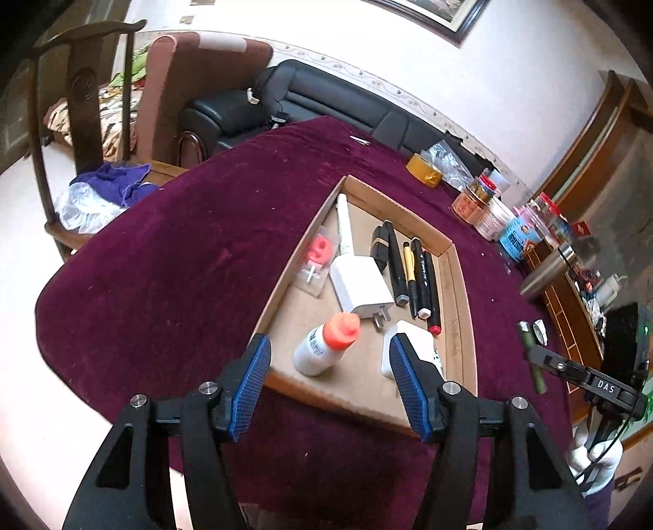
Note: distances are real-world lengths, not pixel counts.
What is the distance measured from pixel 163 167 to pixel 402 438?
880 millimetres

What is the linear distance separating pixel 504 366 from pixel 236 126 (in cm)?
137.7

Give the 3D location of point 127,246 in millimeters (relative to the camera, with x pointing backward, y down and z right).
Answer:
(-163, -25, -173)

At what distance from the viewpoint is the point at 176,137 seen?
3.313 ft

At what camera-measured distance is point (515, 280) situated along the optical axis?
0.53 m

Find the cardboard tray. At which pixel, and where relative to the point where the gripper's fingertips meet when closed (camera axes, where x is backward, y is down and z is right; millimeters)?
(461, 294), offset (-160, -10, 173)

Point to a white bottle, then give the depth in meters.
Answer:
(322,347), 0.143 meters

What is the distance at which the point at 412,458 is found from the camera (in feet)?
0.52

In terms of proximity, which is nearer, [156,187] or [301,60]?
[156,187]

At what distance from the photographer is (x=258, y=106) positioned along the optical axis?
3.900 feet

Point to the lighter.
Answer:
(538,378)

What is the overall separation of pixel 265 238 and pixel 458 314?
0.24 metres

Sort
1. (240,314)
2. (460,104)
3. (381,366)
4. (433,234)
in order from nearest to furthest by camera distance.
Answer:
(240,314)
(381,366)
(433,234)
(460,104)

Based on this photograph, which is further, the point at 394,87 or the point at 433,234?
the point at 394,87

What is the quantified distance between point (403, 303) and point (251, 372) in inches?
8.08

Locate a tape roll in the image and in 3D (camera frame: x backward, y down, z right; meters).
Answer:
(424,169), at (-0.612, -0.290, 0.267)

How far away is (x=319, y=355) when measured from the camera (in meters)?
0.15

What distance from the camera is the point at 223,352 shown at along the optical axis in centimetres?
15.7

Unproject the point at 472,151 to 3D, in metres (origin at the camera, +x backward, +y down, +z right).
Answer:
(-1.441, -0.904, 1.053)

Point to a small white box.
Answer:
(412,338)

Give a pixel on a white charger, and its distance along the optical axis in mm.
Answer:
(359, 285), 217 mm

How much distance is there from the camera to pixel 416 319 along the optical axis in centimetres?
26.3

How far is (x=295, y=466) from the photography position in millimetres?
127
